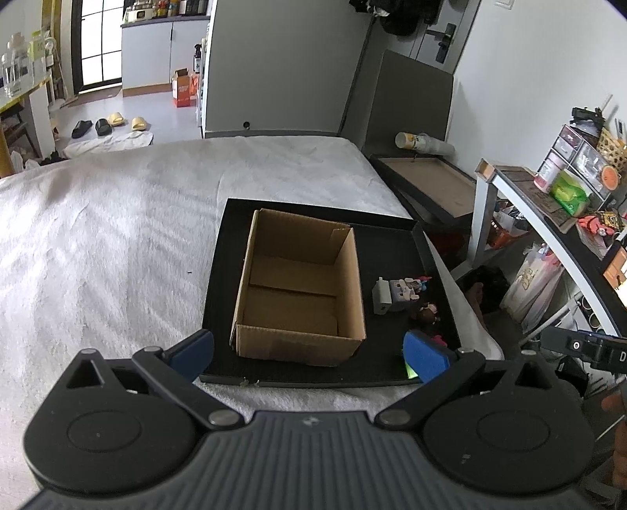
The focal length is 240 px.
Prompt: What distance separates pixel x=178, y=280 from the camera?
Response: Close to 36.6 cm.

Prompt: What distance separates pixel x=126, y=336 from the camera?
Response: Close to 28.0 cm.

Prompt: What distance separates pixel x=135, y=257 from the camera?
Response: Close to 37.1 cm.

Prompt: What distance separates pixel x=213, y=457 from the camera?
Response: Close to 4.0 cm.

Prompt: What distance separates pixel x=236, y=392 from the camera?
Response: Close to 27.4 cm.

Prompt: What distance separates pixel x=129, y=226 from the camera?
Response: Close to 41.5 cm.

